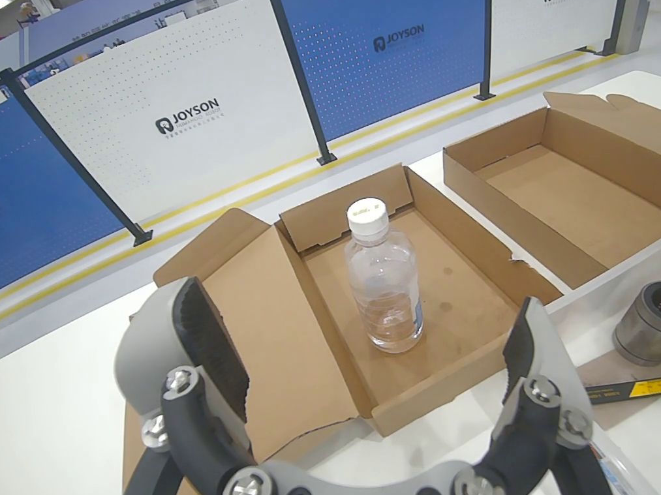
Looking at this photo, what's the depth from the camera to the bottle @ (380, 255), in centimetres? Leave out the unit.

25.1

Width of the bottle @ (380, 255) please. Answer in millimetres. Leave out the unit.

58

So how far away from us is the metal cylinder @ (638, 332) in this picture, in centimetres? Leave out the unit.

27.2

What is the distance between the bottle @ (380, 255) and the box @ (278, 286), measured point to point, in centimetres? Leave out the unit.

17.0

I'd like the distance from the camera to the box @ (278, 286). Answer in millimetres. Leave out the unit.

374

